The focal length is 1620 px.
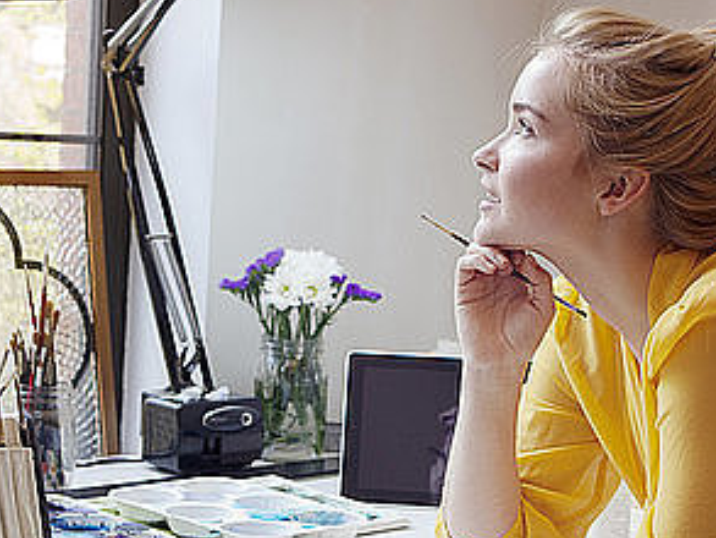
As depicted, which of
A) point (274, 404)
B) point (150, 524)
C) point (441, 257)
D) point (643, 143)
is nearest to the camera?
point (643, 143)

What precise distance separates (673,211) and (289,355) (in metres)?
0.74

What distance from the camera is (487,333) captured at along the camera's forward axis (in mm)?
1580

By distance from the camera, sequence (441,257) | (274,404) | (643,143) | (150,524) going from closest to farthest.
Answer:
(643,143) → (150,524) → (274,404) → (441,257)

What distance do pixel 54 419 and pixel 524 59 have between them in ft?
3.44

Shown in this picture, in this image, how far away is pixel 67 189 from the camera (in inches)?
85.0

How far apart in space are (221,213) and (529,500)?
780mm

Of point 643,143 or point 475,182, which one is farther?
point 475,182

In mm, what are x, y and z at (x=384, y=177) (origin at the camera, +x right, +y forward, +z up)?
(39, 2388, 135)

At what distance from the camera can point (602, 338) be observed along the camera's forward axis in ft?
5.26

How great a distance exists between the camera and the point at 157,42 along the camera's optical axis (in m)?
2.30

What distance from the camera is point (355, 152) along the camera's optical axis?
7.71 ft

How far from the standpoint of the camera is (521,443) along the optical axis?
1.64m

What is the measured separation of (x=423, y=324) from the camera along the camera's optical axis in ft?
8.06

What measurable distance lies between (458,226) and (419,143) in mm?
153

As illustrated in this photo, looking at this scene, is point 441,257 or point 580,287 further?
point 441,257

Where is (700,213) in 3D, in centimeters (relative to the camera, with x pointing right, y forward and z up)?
(30, 147, 5)

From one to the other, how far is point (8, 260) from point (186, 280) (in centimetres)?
26

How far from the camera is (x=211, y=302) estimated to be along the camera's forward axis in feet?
7.27

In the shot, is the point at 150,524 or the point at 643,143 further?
the point at 150,524

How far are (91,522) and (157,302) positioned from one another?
424mm

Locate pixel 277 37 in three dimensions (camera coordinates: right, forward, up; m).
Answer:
(-0.11, 2.23, 0.32)

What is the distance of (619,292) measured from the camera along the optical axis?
1515 mm
